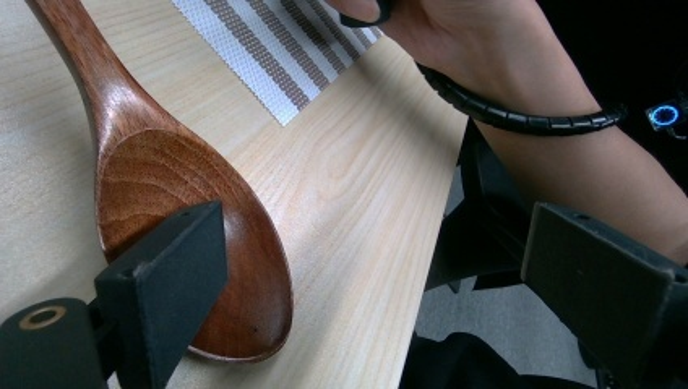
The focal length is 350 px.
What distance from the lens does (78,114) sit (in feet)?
0.304

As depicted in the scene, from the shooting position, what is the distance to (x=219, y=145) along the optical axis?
0.393 ft

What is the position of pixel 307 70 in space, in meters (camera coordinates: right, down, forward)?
(-0.018, -0.060, 0.169)

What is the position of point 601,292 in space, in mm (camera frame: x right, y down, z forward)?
(56, 21, 77)

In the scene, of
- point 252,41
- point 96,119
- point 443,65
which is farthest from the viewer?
point 443,65

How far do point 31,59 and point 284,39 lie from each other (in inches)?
3.91

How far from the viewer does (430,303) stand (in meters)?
1.200

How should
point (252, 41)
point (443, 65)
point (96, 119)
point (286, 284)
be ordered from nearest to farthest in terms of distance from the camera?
point (96, 119)
point (286, 284)
point (252, 41)
point (443, 65)

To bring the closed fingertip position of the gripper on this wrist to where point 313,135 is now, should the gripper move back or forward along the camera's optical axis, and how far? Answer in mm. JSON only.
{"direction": "forward", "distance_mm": 41}

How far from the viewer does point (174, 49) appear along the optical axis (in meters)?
0.121

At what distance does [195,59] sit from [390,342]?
0.427ft

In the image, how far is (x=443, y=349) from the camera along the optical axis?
27.2cm

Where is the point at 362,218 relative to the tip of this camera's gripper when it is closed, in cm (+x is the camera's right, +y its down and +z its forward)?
(-0.1, 0.3, 4.3)

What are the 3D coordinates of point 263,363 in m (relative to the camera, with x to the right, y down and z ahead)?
(-0.022, 0.047, 0.097)

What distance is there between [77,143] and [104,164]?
24 millimetres

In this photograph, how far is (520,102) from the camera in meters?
0.189

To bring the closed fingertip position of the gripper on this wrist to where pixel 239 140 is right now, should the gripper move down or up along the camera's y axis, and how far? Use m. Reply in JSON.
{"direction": "up", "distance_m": 0.027}

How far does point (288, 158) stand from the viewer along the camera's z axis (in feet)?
0.457

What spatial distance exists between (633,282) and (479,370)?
0.226 metres

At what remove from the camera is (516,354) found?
146.7 centimetres

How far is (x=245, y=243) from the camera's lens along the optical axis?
9.3 cm

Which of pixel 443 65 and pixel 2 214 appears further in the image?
pixel 443 65

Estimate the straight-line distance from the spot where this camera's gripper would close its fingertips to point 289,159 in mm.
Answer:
46

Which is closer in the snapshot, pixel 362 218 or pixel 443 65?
pixel 362 218

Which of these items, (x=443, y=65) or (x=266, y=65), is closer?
(x=266, y=65)

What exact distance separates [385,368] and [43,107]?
135 mm

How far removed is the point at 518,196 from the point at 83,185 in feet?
1.101
